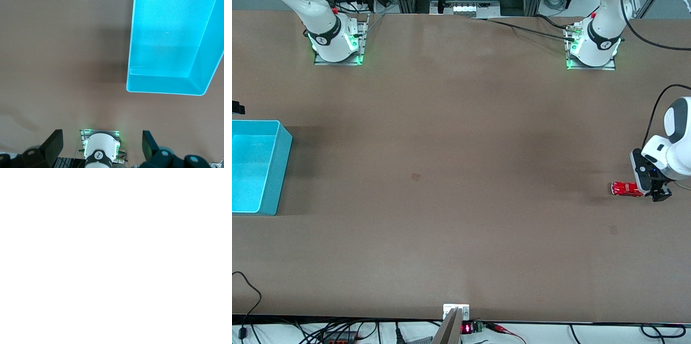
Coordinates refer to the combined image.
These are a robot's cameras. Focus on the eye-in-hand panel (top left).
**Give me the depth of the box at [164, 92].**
413 mm

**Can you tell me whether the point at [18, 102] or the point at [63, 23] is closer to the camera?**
The point at [63, 23]

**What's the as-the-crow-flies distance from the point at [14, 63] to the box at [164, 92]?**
543 mm

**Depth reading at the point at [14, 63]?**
503 mm

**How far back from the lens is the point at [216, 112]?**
559 mm

